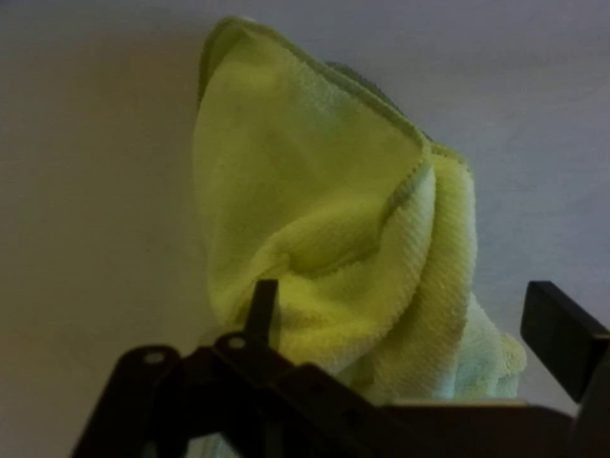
<question>Which of these is closer to the viewer: point (597, 375) or point (494, 60)? Answer in a sentence.</question>
<answer>Of point (597, 375) and point (494, 60), the one in front from the camera's view is point (597, 375).</answer>
<question>how far is it point (597, 375) to point (494, 60)
Answer in a sentence.</question>
<answer>The distance of point (597, 375) from point (494, 60) is about 188 millimetres.</answer>
<question>Estimate how far from the lens point (443, 111) is. Answer in a sentence.</question>
<answer>The estimated depth of point (443, 111) from the camera is 242 millimetres.</answer>
<question>Now find how far point (23, 239) is from point (72, 361). Answer in a sentence.</question>
<answer>The 3D distance between point (72, 361) and point (23, 239) comes to 73 millimetres.</answer>
